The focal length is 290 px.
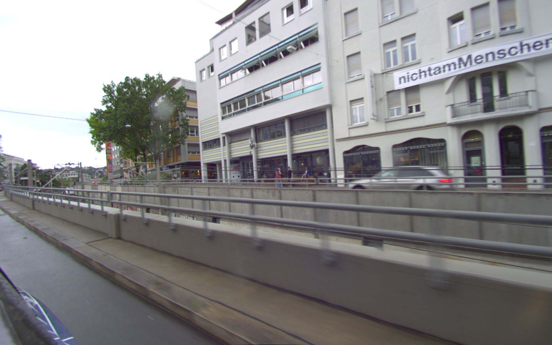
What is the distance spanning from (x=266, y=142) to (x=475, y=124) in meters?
18.0

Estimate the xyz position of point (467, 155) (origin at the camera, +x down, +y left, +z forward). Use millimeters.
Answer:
(-1008, -12278, 17985)

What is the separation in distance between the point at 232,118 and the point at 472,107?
73.7ft

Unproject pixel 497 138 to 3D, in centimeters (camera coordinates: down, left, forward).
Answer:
(-187, -1328, 1685)

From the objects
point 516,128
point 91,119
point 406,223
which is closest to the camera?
point 406,223

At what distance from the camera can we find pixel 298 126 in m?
27.1

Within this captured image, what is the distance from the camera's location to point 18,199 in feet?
55.7

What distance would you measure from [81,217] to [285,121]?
21.3 metres

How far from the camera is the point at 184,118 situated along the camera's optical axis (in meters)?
53.0

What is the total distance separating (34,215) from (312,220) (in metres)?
11.2

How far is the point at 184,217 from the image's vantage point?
19935 millimetres

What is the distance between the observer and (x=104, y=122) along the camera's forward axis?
4881 cm

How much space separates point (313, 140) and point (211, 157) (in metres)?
17.6

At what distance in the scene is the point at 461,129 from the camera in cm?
1805

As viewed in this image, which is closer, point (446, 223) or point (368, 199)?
point (446, 223)

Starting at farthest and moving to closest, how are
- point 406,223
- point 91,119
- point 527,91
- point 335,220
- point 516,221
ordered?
point 91,119, point 527,91, point 335,220, point 406,223, point 516,221

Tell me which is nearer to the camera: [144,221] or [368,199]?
[368,199]

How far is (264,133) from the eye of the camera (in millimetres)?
32517

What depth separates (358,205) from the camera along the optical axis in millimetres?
11237

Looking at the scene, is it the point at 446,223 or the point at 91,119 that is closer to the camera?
the point at 446,223

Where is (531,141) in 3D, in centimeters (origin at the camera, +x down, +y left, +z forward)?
(-162, -1438, 1586)

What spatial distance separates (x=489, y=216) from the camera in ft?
28.0

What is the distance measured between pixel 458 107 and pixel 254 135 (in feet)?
61.9
